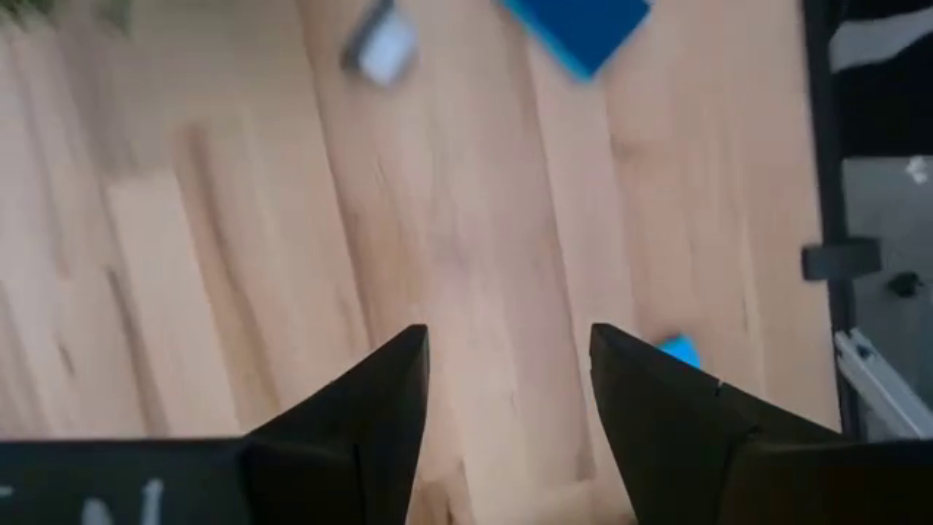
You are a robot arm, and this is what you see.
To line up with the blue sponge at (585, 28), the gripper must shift right.
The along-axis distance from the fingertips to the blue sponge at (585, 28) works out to 23.0 cm.
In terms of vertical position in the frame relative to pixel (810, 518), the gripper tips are further up.
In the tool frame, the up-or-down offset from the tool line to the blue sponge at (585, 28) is 9.5 cm up.
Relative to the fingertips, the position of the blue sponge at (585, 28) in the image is higher.
